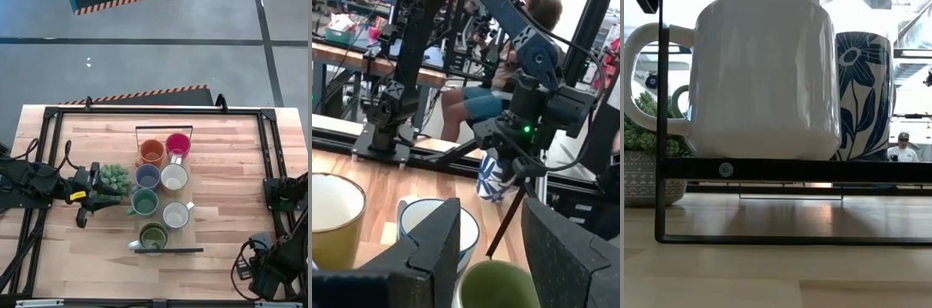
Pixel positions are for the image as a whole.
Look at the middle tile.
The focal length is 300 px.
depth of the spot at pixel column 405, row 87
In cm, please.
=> 61.6
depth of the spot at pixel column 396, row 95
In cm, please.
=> 61.7
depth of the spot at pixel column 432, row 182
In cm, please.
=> 67.2
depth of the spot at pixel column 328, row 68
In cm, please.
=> 183.9
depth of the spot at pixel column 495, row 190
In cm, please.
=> 64.5
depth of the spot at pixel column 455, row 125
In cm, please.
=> 222.2
